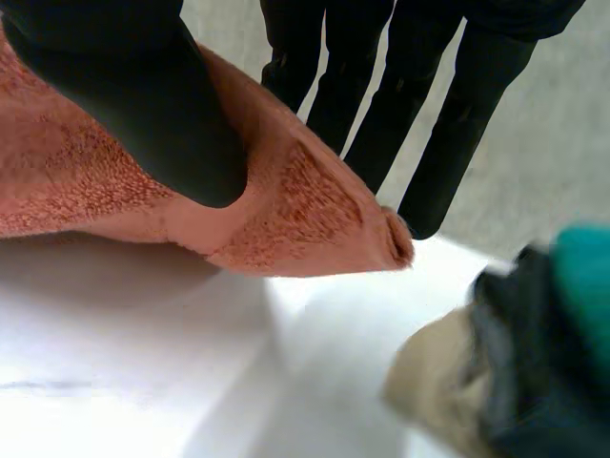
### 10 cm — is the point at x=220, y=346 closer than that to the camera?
no

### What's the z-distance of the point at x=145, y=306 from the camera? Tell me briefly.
25.1 cm or so.

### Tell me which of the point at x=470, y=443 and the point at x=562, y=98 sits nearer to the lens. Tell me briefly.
The point at x=470, y=443 is closer.

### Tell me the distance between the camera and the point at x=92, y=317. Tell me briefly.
Its depth is about 23.1 cm.

